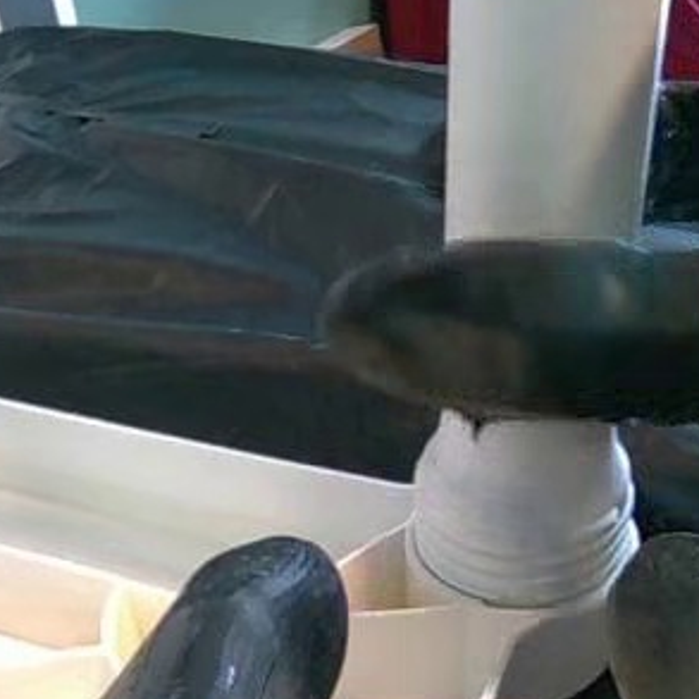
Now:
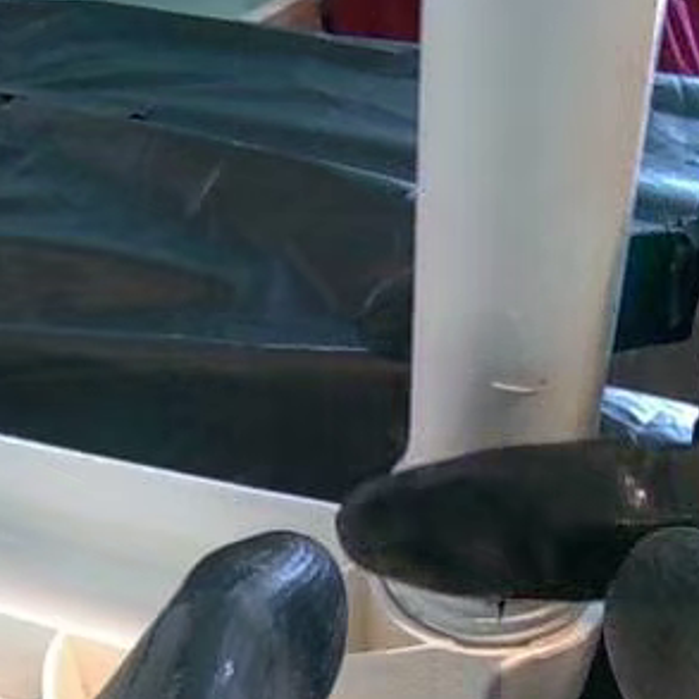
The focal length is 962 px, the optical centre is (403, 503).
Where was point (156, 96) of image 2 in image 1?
[223, 117]
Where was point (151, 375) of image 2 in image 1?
[209, 368]
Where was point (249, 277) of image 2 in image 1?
[305, 282]
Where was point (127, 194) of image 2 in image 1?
[193, 206]
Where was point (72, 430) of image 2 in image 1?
[135, 417]
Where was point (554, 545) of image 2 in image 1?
moved
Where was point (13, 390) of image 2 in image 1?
[81, 380]
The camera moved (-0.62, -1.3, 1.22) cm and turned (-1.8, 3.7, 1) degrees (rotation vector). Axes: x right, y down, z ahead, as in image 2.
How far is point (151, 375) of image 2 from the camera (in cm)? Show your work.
Same point in image 1: (209, 368)
Lens distortion: small
With the camera's turn undone = (209, 368) rotated by (1.8, -3.7, -1) degrees = (140, 339)
Shift in y = 339 - 375 = -36 px
Pixels from centre = 339 - 503 = -164 px
Depth = (focal length × move down - pixels from centre × move ahead) / shift = (962 × (-1.3) - (-164) × 1.22) / (-36) = (-1250.6 - (-200.08)) / (-36) = -1050.52 / (-36) = 29.2 cm
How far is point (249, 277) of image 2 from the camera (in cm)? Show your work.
Same point in image 1: (305, 282)
Lens distortion: small
With the camera's turn undone = (305, 282) rotated by (1.8, -3.7, -1) degrees = (237, 250)
Shift in y = 250 - 277 = -27 px
Pixels from centre = 250 - 503 = -253 px
Depth = (focal length × move down - pixels from centre × move ahead) / shift = (962 × (-1.3) - (-253) × 1.22) / (-27) = (-1250.6 - (-308.66)) / (-27) = -941.94 / (-27) = 34.9 cm
